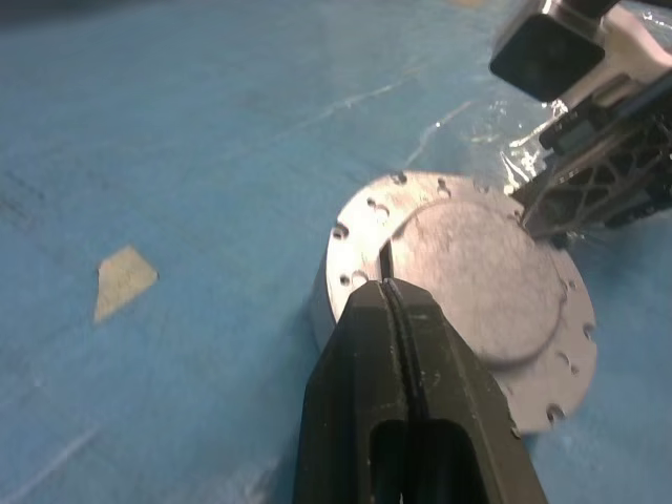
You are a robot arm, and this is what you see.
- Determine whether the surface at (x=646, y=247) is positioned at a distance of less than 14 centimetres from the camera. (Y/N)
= N.
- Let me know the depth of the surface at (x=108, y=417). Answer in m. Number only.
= 0.127
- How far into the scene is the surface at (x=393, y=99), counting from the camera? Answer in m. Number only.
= 0.308
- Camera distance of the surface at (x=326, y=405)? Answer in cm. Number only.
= 6.4
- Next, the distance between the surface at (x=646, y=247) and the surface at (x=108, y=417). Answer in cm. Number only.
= 25.8
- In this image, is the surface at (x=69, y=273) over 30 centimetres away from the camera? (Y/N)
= N.
